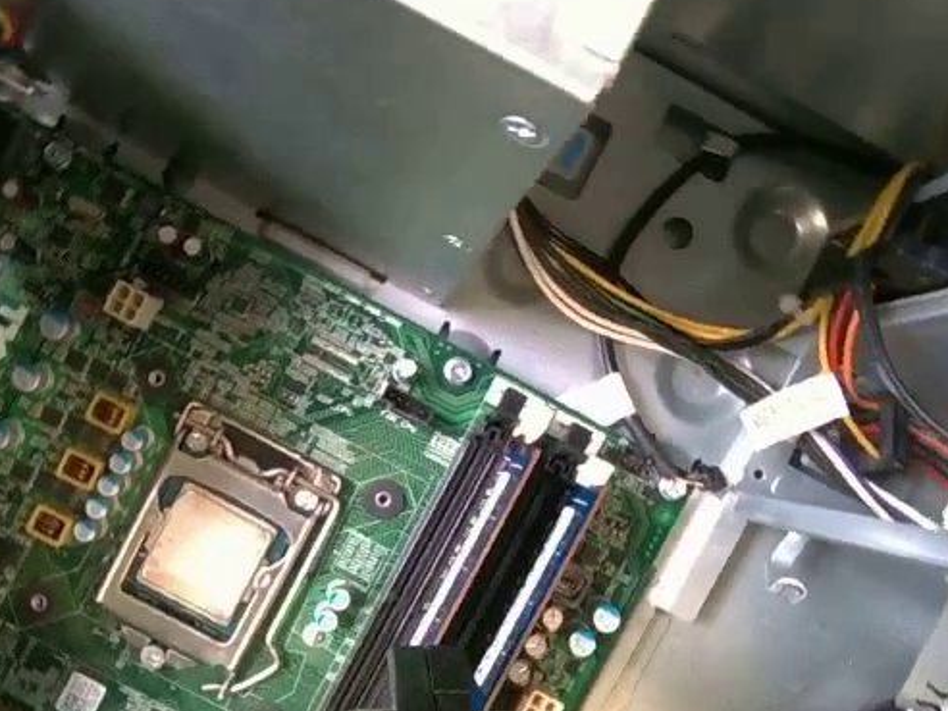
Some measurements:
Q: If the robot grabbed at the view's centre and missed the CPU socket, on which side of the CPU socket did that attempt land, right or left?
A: right
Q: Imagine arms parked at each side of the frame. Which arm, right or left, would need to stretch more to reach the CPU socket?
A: right
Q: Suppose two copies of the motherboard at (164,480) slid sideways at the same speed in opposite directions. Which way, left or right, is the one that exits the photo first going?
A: left
